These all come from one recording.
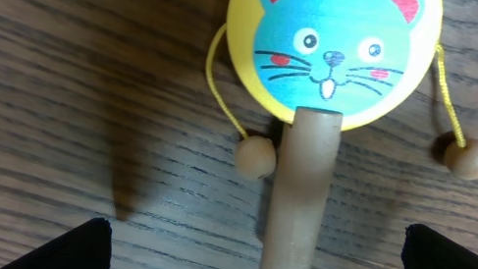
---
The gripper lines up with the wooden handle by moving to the right.
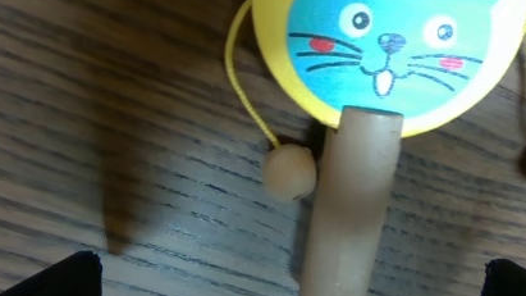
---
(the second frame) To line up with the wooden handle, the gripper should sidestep right.
